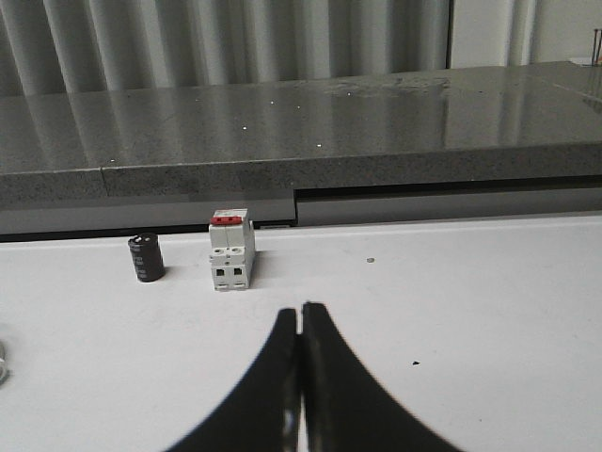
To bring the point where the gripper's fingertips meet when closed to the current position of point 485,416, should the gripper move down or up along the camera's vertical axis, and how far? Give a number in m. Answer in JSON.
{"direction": "down", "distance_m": 0.105}

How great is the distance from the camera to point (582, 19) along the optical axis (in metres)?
1.022

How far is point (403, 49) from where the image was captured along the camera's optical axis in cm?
105.2

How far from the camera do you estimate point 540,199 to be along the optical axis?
583mm

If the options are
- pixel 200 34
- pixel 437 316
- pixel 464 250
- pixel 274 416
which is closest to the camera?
pixel 274 416

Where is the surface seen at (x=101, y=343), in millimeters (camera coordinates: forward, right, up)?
(418, -176, -114)

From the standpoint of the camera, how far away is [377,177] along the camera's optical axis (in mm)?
550

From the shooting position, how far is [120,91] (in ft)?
3.481

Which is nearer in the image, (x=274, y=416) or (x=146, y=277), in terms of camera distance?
(x=274, y=416)

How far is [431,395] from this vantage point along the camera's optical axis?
0.338 m

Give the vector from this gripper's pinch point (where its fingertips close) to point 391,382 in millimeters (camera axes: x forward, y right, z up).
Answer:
(235, 68, -94)

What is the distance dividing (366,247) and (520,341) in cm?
20.0

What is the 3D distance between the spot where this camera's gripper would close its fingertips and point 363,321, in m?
0.313

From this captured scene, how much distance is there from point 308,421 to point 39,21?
1227 mm

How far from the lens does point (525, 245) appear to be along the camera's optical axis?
20.49 inches

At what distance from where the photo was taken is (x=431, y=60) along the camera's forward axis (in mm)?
1052

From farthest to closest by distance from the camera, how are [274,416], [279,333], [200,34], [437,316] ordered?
[200,34]
[437,316]
[279,333]
[274,416]

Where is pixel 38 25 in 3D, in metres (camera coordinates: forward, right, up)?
(1.059, -0.589, 0.429)

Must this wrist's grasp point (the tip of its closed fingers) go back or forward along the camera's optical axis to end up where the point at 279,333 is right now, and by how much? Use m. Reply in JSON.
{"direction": "back", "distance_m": 0.019}

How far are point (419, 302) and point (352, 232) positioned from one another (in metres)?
0.160

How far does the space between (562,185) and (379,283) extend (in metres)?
0.287

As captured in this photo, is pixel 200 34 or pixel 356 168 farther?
pixel 200 34

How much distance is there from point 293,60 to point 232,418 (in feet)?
3.511

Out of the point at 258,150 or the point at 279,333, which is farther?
the point at 258,150

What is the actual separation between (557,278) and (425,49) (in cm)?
73.4

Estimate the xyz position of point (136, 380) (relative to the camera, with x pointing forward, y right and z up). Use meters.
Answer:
(0.373, -0.129, -0.132)

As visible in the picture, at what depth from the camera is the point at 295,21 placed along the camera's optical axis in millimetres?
1034
